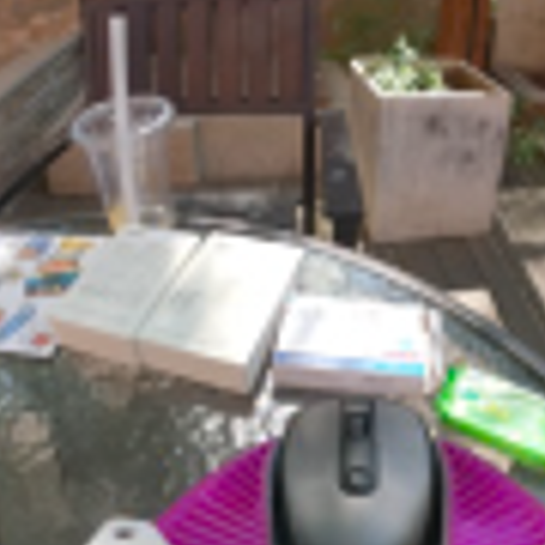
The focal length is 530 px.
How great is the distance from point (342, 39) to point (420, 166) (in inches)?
70.76

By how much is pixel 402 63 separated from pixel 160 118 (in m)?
1.366

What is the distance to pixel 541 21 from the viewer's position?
8.832 feet

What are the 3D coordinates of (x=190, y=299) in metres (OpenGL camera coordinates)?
(-0.056, -0.019, -0.361)

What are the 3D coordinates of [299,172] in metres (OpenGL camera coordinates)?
(0.108, 0.414, -2.174)

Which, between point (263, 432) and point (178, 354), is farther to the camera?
point (178, 354)

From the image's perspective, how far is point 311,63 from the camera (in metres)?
0.972

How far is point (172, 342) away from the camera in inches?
12.97

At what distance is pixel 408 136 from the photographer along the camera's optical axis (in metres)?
1.491

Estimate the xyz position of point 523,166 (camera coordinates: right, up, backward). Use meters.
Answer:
(1.114, 0.475, -2.151)

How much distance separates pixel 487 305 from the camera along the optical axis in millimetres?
1457

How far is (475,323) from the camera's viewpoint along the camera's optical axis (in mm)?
358

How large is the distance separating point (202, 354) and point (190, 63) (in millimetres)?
824

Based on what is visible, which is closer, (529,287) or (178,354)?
(178,354)

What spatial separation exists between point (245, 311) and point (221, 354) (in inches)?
1.59

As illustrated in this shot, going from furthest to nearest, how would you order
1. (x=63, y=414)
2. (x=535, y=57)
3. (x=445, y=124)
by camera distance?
(x=535, y=57) → (x=445, y=124) → (x=63, y=414)

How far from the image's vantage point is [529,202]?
1901mm

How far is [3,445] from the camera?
0.297 m

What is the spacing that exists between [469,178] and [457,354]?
4.592 feet

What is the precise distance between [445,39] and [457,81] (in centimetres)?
27.1

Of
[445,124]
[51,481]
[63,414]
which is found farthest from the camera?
[445,124]

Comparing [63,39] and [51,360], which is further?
[63,39]

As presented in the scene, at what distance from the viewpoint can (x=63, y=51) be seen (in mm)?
2447
